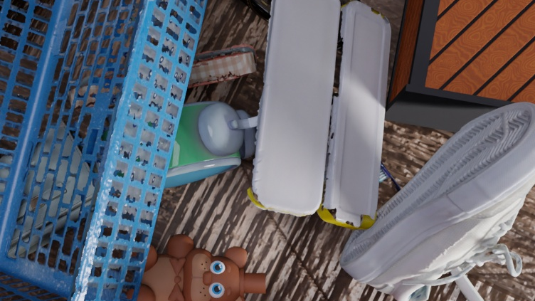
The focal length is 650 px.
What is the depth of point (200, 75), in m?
0.620
